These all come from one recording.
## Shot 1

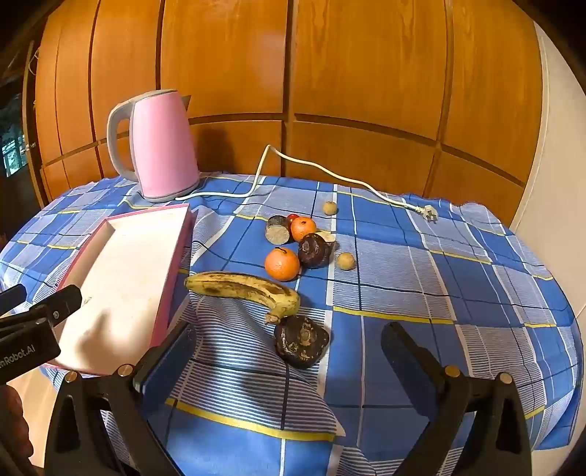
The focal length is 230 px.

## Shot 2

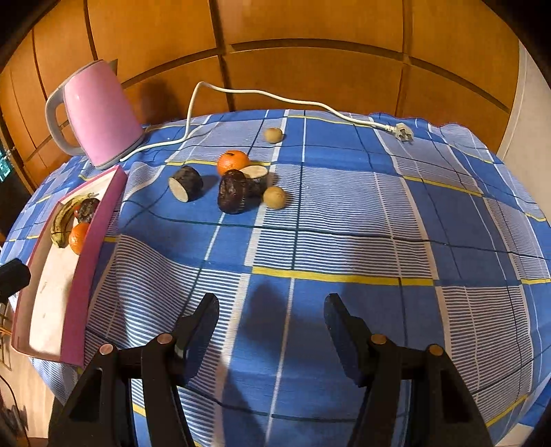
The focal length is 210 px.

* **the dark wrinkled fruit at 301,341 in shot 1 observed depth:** 17.6 cm
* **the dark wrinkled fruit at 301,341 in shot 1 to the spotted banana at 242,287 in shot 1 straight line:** 8.3 cm
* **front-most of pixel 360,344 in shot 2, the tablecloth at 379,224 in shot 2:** Pixel 360,344 in shot 2
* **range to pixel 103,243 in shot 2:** 19.6 cm
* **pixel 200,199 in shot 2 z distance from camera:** 22.9 cm
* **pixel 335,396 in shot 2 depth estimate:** 10.3 cm
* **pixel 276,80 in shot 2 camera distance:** 34.7 cm
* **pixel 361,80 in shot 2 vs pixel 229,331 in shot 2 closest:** Pixel 229,331 in shot 2
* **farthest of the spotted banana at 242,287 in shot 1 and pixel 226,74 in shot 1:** Pixel 226,74 in shot 1
